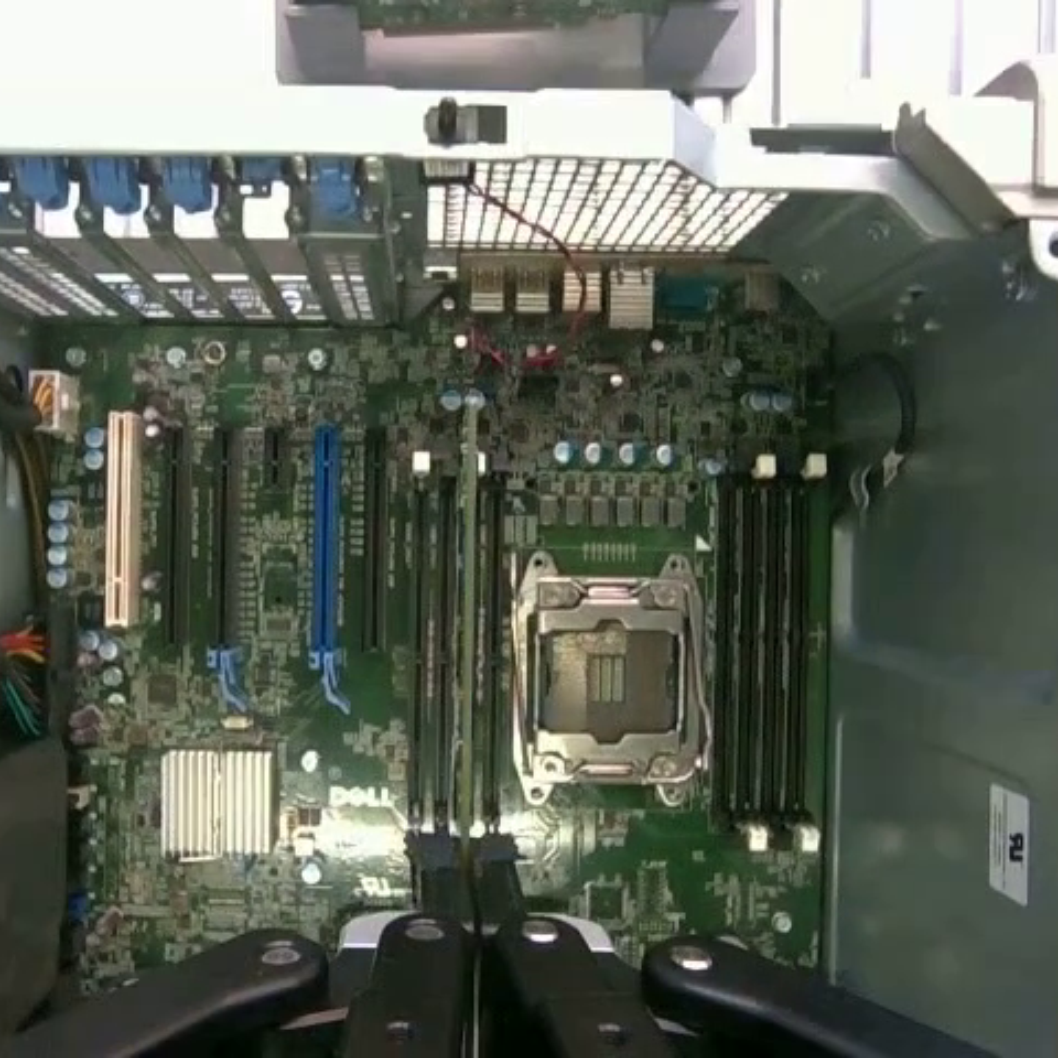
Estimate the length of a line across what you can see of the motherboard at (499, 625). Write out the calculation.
True size ≈ 30.5 cm
Endpoints: (80, 640), (825, 615)
Size in pixels = √((825 − 80)² + (640 − 615)²) = 745 px
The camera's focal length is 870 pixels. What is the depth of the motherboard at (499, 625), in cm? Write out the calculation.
Depth = focal length × true size / size in pixels = 870 × 30.5 / 745 = 35.6 cm
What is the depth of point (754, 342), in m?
0.358
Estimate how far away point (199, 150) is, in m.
0.208
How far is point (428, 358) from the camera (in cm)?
35.8
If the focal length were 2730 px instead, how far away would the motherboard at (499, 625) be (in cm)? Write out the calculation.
Depth = focal length × true size / size in pixels = 2730 × 30.5 / 745 = 111.8 cm
